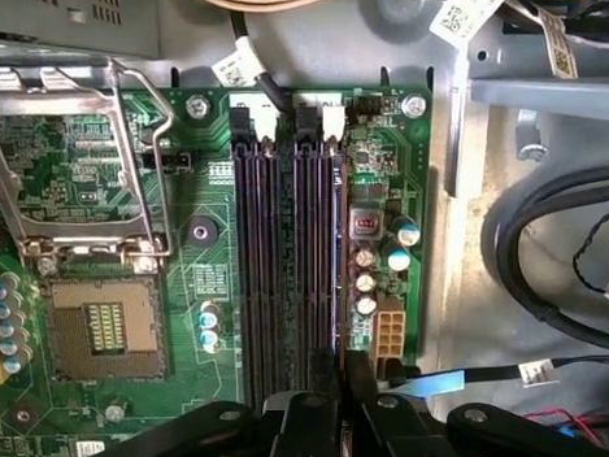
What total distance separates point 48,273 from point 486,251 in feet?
0.54

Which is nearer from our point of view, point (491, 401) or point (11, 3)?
point (11, 3)

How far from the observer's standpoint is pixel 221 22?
6.69 inches

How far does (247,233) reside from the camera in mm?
179

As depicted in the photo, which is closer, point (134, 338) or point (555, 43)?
point (555, 43)

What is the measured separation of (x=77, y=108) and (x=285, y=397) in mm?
99

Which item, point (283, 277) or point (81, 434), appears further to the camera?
point (81, 434)

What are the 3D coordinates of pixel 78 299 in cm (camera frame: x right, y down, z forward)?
(-8.2, 2.6, 18.6)

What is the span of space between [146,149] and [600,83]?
0.13 meters

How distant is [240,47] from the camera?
0.16 metres

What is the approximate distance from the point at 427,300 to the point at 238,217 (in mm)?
84

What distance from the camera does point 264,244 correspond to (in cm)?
17.9

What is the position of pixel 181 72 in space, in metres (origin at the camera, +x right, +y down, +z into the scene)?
(-0.042, -0.053, 0.174)

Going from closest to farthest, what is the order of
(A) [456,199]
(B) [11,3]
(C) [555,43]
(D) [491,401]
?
1. (B) [11,3]
2. (C) [555,43]
3. (A) [456,199]
4. (D) [491,401]

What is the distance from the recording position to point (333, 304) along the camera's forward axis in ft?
0.61

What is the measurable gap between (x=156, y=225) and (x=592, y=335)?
0.555ft

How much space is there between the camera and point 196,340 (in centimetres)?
19.4

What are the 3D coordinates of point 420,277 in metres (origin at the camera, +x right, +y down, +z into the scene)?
(0.043, 0.018, 0.193)

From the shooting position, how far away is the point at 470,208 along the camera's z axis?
198 millimetres

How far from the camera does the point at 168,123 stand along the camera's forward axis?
0.15 m

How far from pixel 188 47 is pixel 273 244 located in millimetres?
73

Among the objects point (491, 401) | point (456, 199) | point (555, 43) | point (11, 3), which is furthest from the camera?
point (491, 401)

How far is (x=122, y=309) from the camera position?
0.19 m
